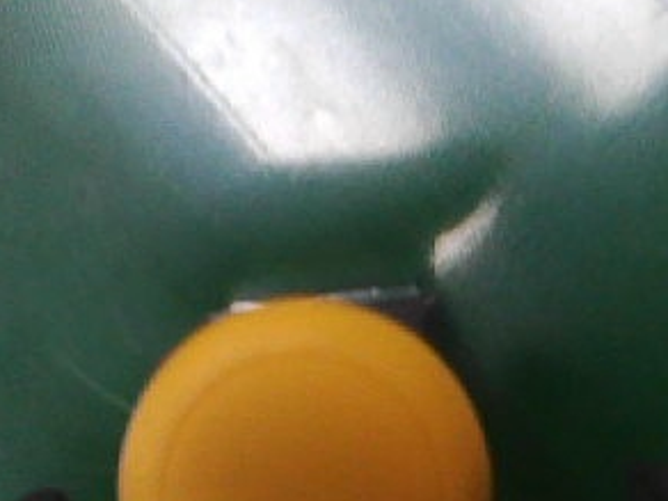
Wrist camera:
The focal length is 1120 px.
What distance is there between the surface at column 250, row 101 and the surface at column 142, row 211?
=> Approx. 0.026 m
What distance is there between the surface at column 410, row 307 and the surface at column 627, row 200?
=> Approx. 0.041 m
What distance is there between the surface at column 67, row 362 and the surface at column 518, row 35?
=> Approx. 0.094 m
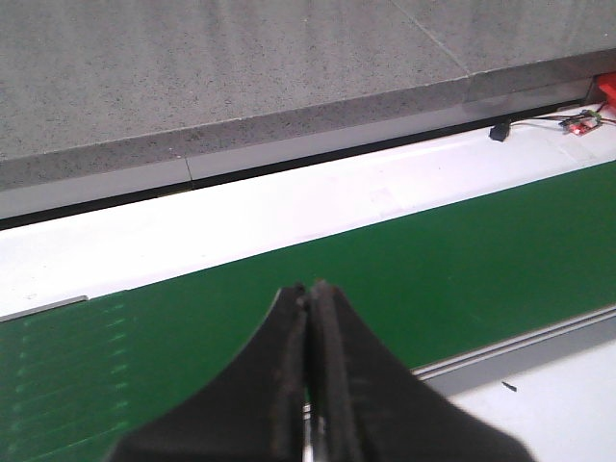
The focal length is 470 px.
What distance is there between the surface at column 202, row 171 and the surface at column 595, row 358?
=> Approx. 0.467 m
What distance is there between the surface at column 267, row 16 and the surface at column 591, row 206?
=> Approx. 0.551 m
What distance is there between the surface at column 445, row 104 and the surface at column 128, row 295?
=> Approx. 0.445 m
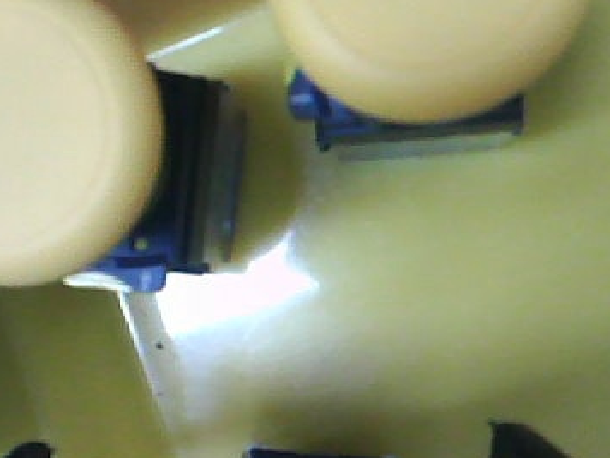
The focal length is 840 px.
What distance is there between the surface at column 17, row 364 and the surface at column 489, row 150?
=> Approx. 0.101 m
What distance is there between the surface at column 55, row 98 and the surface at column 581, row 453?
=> Approx. 0.125 m
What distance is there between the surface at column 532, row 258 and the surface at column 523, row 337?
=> Approx. 0.016 m
